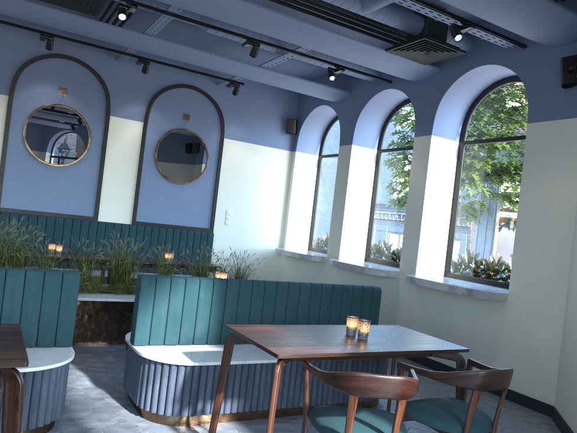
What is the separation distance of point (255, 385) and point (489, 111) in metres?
4.34

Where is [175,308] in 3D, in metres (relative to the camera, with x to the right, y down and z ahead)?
(-0.82, 0.67, 3.84)

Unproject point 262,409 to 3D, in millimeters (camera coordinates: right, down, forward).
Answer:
(-188, 1383, 3773)

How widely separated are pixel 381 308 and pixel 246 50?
420 centimetres

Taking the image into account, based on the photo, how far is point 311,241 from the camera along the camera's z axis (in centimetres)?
924

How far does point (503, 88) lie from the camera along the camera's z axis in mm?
6078

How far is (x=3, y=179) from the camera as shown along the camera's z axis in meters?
6.99

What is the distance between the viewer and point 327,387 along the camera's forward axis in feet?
13.3

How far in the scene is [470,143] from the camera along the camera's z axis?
251 inches

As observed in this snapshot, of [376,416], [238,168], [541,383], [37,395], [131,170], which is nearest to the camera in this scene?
[376,416]

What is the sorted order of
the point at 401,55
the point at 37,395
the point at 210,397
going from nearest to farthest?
the point at 37,395
the point at 210,397
the point at 401,55

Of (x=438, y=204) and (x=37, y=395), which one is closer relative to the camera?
(x=37, y=395)

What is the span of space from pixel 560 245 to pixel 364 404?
228cm

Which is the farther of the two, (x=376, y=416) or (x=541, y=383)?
(x=541, y=383)

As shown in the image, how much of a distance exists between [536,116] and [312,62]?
2921 mm

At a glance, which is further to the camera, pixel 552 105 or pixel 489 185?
pixel 489 185

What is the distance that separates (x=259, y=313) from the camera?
4.19 metres

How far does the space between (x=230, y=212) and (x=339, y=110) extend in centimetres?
239

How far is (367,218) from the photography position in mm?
7885

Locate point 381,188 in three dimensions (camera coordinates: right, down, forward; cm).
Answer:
(138, -42, 777)

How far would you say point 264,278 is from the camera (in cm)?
901

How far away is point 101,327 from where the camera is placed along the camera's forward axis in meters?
5.32

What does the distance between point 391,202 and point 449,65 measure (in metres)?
2.13
